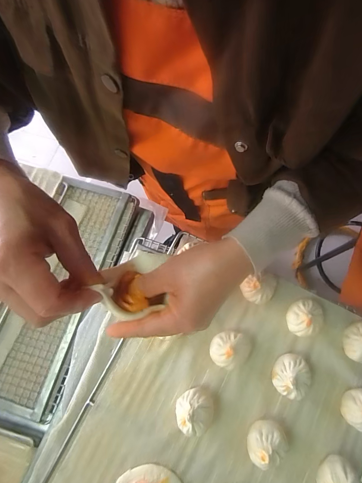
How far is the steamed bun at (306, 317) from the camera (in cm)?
40.9
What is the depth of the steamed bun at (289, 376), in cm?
38.7
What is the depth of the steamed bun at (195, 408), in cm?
37.9
